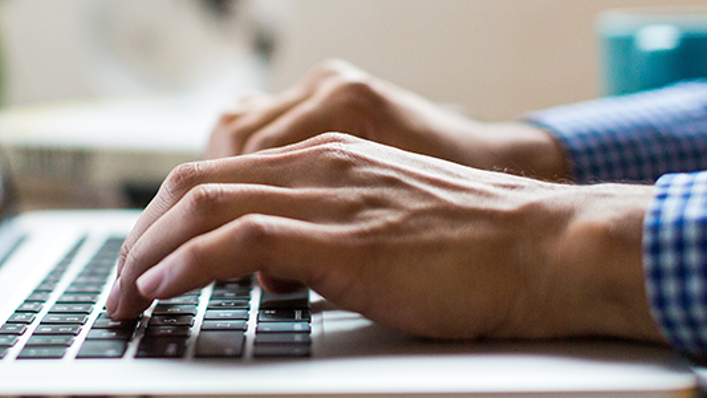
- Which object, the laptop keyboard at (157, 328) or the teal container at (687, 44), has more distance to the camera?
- The more distant is the teal container.
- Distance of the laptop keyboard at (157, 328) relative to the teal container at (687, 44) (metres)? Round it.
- About 0.42 metres, straight-line.
